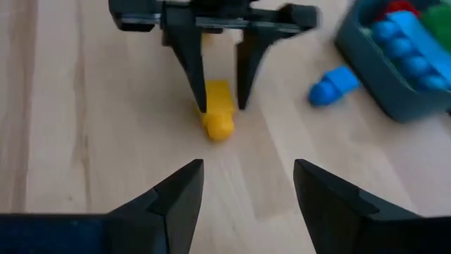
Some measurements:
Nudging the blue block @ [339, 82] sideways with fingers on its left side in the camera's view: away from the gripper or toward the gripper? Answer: away from the gripper
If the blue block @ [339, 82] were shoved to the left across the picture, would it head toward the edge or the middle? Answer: the middle
